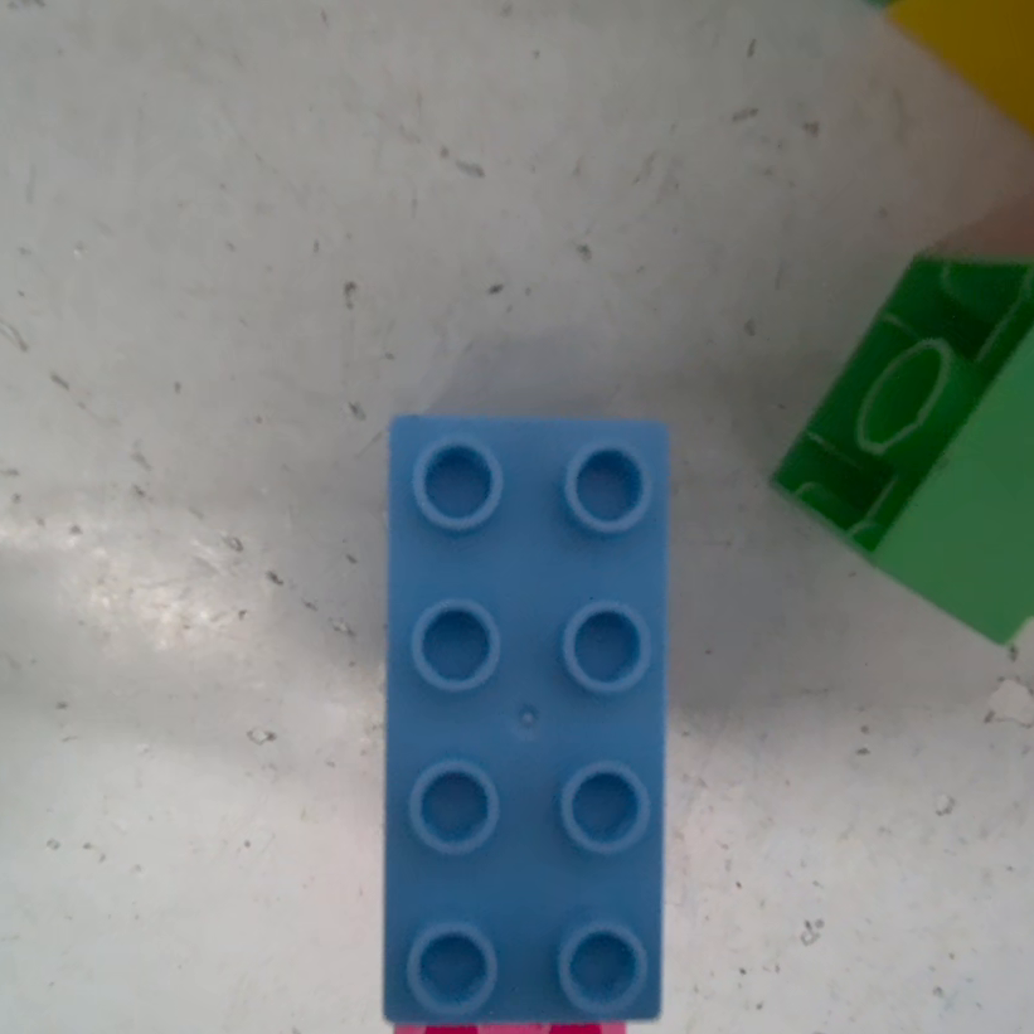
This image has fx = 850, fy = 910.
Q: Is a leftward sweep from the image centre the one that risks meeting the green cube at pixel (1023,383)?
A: No
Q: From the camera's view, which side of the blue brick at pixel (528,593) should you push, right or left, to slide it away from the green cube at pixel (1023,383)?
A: Right
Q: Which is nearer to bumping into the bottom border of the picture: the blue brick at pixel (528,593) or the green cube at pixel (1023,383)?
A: The blue brick
